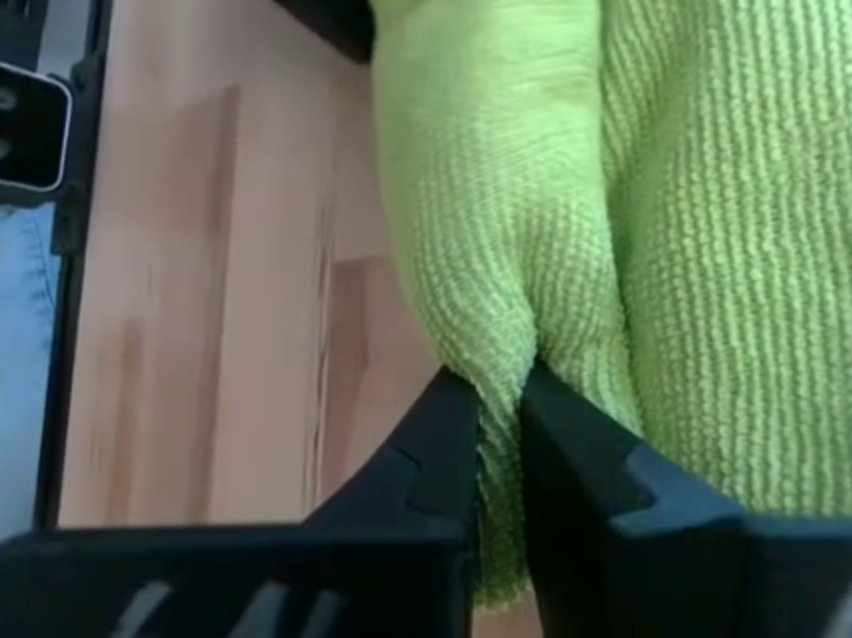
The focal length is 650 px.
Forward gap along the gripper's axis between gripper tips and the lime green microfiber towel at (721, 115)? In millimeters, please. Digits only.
6
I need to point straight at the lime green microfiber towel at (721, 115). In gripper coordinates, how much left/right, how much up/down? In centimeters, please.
right: 3, then up: 4
